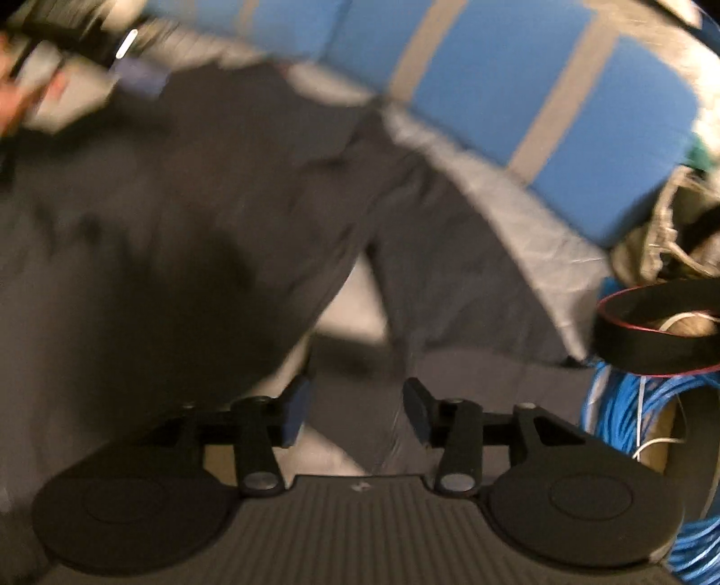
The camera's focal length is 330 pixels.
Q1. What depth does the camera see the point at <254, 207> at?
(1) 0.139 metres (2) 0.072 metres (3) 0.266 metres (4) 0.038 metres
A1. 3

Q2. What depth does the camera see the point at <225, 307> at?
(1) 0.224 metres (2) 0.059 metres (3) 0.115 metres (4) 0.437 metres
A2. 1

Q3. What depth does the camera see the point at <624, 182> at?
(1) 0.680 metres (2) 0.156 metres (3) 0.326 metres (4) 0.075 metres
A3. 3

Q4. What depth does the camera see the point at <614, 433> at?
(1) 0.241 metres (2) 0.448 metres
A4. 1

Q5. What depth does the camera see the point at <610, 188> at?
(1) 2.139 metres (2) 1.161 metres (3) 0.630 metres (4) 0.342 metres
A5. 4

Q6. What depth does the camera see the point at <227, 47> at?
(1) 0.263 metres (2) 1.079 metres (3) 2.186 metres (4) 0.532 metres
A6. 4

